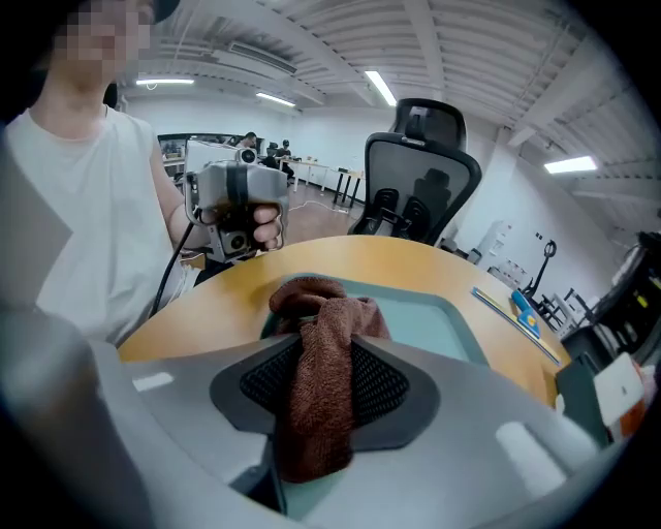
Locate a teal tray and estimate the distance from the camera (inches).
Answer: (439, 323), 6.7in
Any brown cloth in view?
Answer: yes
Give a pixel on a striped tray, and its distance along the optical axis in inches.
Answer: not in the image
